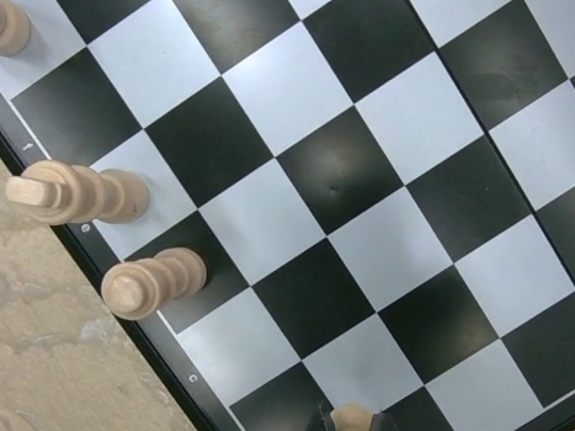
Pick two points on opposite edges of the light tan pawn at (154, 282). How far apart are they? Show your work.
True span ≈ 1.3 cm
Edge pixels: (143, 260), (164, 303)
Span in pixels = √((164 − 143)² + (303 − 260)²) = 48 px
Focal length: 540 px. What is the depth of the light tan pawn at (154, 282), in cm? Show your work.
Depth = focal length × true span ÷ span in pixels = 540 × 1.3 ÷ 48 = 14.6 cm
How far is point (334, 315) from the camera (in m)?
0.188
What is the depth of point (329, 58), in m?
0.175
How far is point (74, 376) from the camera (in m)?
0.207
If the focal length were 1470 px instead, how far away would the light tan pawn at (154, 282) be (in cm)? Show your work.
Depth = focal length × true span ÷ span in pixels = 1470 × 1.3 ÷ 48 = 39.8 cm
